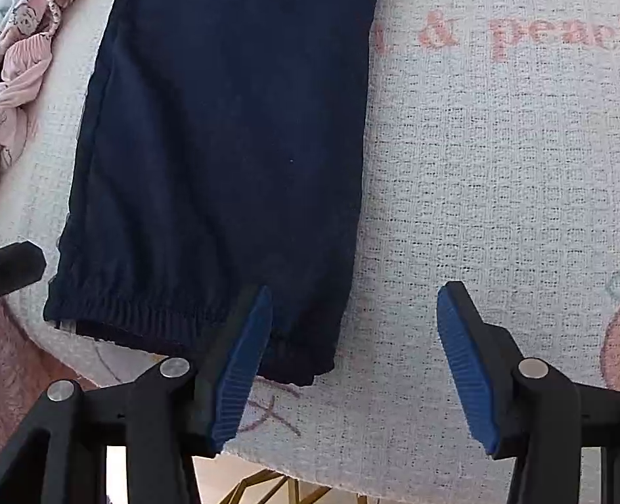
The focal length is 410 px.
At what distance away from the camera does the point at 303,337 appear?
0.14 metres

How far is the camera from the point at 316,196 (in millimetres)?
153

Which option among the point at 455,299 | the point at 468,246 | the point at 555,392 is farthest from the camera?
the point at 468,246

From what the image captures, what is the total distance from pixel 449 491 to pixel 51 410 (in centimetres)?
13.6

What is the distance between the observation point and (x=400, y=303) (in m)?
0.15

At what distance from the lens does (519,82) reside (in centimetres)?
14.0

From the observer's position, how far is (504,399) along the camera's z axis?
0.07m

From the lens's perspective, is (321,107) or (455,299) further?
(321,107)

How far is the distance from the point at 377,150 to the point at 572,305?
9.7 centimetres

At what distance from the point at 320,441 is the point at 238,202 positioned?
10.3 cm

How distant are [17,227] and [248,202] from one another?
0.21m

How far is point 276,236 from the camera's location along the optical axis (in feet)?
0.51

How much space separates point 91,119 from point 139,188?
6.6 cm

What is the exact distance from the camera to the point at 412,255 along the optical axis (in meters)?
0.15

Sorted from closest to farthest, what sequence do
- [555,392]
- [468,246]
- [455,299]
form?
[555,392] → [455,299] → [468,246]

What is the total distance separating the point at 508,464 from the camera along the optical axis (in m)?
0.12

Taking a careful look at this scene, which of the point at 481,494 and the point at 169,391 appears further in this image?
the point at 481,494

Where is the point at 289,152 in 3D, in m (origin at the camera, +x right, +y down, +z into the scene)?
(-0.008, -0.040, 0.159)

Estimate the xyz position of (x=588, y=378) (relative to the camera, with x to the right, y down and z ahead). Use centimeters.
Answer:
(9.8, 5.0, 11.7)

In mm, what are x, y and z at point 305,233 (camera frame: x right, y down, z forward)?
(-2, -7, 152)

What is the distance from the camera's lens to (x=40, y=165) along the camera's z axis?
241 mm

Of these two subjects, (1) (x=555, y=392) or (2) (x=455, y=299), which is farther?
(2) (x=455, y=299)

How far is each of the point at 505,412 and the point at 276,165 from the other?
0.12 meters
